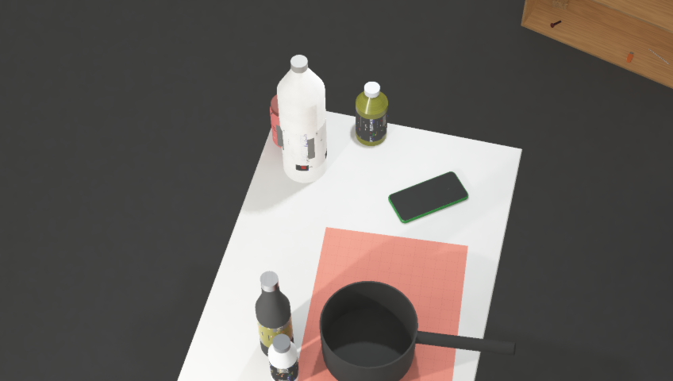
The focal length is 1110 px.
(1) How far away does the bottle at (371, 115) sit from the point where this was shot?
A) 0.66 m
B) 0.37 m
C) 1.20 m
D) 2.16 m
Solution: D)
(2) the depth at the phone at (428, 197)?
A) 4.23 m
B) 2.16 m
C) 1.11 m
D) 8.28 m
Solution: B)
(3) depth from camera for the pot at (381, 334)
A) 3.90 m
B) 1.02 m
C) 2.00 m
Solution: C)
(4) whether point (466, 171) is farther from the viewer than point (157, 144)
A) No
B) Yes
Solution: A)
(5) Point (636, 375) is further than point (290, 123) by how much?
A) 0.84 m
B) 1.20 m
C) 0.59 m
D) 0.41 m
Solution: A)
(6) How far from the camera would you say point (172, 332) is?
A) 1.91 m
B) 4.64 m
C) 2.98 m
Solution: C)
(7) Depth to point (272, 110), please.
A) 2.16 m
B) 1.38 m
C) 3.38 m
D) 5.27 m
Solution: A)
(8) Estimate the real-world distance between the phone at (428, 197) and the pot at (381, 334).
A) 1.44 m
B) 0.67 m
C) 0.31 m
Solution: C)
